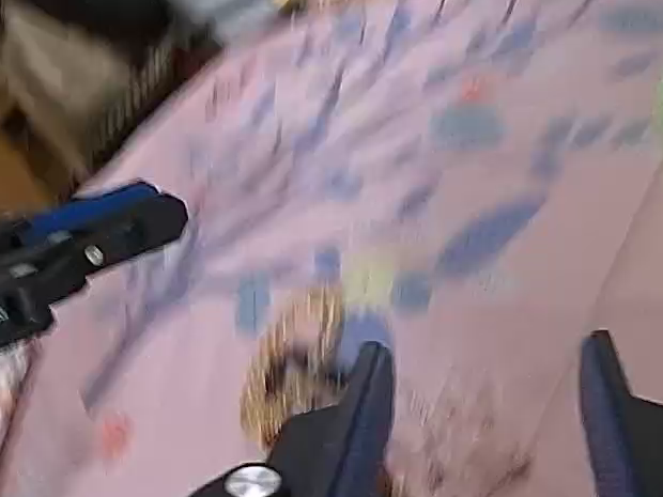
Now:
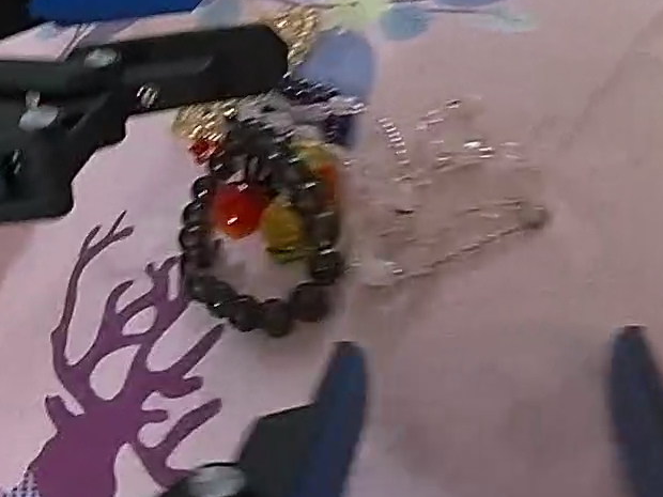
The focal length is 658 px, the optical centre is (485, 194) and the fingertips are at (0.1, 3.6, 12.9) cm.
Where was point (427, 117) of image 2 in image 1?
[443, 390]
